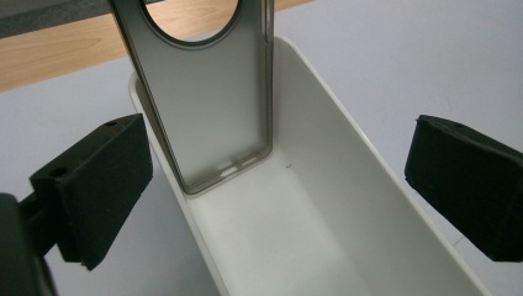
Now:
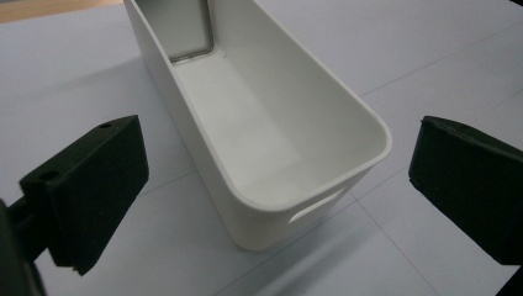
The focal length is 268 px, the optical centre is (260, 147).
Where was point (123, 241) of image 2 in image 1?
out of view
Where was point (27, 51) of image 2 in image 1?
out of view
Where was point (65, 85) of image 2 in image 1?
hidden
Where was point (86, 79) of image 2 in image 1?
hidden
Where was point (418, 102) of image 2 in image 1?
out of view
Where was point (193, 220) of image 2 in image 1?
out of view
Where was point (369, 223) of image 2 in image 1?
out of view
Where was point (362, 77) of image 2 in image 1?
hidden
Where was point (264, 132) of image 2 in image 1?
out of view
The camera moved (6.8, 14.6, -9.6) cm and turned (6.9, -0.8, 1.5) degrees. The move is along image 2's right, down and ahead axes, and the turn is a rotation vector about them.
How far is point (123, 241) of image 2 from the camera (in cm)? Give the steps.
Match in image 1: out of view, so can't triangulate
Depth ≈ 18.9 cm
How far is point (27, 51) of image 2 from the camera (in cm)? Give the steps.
Match in image 1: out of view, so can't triangulate
Depth ≈ 29.5 cm
